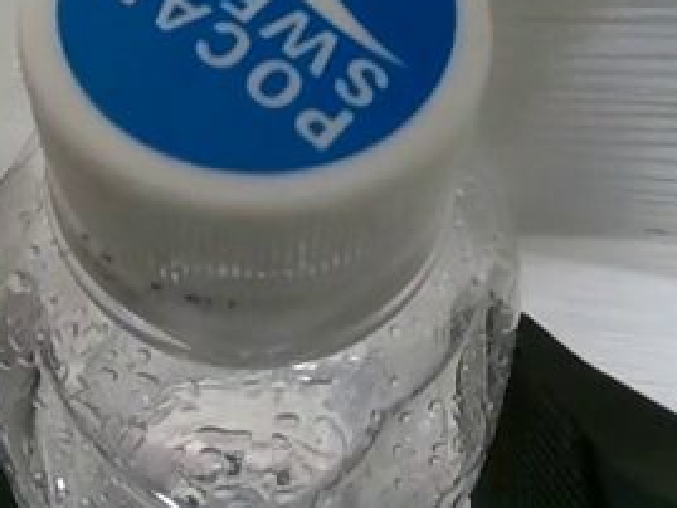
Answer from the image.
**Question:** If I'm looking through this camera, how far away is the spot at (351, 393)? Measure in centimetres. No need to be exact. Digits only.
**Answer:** 9

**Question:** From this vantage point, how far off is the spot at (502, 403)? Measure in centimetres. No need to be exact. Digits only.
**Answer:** 11

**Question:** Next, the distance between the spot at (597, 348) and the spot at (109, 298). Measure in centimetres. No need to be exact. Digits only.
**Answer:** 14

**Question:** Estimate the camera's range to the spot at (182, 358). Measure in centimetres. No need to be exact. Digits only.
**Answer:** 9

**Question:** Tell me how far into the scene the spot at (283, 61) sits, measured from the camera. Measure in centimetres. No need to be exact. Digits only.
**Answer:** 7

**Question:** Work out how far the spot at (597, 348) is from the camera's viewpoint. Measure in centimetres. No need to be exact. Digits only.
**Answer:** 21

